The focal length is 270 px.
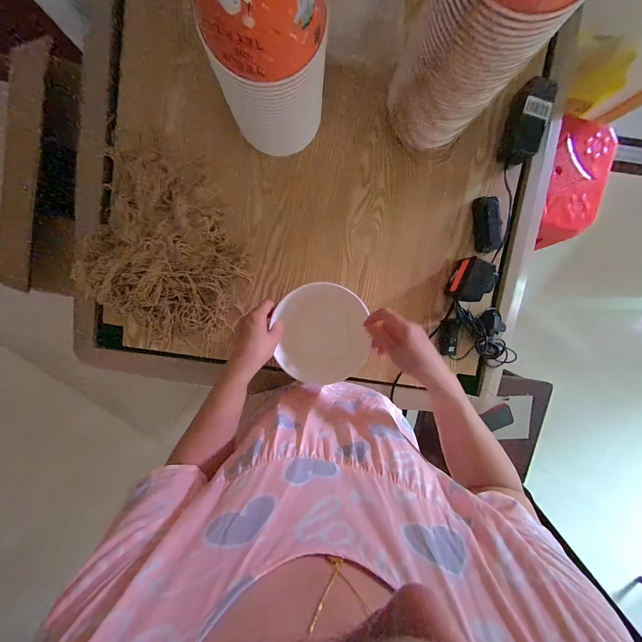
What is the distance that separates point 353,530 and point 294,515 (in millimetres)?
54

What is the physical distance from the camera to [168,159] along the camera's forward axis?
1.699 feet

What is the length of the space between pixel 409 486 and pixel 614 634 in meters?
0.15

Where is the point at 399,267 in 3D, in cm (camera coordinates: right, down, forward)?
(16.8, -11.6, 58.7)

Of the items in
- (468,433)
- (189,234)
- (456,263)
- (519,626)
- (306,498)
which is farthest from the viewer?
(456,263)

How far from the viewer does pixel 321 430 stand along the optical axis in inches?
14.76

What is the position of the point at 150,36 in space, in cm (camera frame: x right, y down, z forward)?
(-30.7, -51.2, 49.3)

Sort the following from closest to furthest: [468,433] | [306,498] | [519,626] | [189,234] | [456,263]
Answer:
[519,626]
[306,498]
[468,433]
[189,234]
[456,263]

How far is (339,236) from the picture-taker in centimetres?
56.1

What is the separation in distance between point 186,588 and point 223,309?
431 millimetres

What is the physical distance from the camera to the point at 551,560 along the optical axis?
0.23 metres

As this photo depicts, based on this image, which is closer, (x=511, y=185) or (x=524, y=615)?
(x=524, y=615)

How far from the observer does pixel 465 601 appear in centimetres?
20.1

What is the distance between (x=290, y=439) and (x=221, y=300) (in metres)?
0.33

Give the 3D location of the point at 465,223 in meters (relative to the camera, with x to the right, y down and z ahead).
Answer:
(0.307, -0.207, 0.580)

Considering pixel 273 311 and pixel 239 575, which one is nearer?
pixel 239 575

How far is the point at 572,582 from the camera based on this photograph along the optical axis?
21.8cm

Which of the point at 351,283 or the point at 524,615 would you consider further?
the point at 351,283

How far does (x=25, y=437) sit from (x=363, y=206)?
2.263 ft

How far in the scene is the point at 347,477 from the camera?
0.29m

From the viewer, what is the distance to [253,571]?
0.21 meters

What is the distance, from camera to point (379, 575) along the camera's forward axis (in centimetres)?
21.0

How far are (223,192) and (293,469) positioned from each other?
50.1 centimetres
